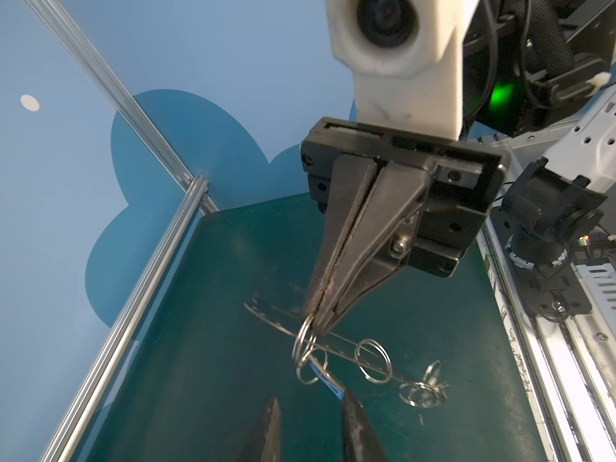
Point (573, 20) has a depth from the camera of 17 centimetres.
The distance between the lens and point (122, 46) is 56 centimetres.
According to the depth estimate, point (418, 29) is 9 centimetres from the camera.
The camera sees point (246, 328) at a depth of 50 centimetres.
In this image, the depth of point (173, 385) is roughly 47 centimetres.
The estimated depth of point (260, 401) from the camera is 41 centimetres.
